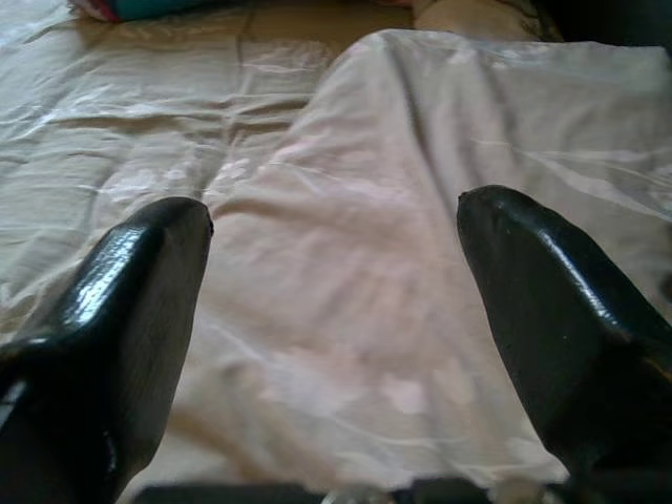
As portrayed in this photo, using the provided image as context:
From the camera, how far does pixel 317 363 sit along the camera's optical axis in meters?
0.246

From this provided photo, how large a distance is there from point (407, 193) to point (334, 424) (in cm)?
18.0

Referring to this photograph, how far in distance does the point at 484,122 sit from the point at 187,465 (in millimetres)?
338

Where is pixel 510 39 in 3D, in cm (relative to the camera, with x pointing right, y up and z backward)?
(23.0, 26.8, -53.8)

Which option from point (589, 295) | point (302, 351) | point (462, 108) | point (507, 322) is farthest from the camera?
point (462, 108)

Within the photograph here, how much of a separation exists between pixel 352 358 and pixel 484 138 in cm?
22.2

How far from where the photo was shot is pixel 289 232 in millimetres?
322

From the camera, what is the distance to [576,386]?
6.4 cm

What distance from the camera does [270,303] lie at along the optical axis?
0.278 m

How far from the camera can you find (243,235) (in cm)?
32.6

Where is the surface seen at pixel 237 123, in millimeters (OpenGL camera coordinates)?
(-131, 172, -586)

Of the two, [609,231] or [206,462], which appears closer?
[206,462]

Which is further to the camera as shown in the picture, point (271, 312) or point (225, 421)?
point (271, 312)

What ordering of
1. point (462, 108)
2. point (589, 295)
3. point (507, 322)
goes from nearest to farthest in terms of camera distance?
point (589, 295) → point (507, 322) → point (462, 108)

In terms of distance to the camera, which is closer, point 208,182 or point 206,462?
point 206,462

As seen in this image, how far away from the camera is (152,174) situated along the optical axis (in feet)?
1.784

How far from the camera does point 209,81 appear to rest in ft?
2.147

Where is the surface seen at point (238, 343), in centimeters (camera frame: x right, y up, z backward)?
(-5.7, -5.9, -25.6)

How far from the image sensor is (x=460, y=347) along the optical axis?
24.1cm

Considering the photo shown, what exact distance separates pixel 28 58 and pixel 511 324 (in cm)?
94.6

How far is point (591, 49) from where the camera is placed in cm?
41.5

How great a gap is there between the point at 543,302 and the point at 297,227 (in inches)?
10.35

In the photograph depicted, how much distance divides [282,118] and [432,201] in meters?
0.335
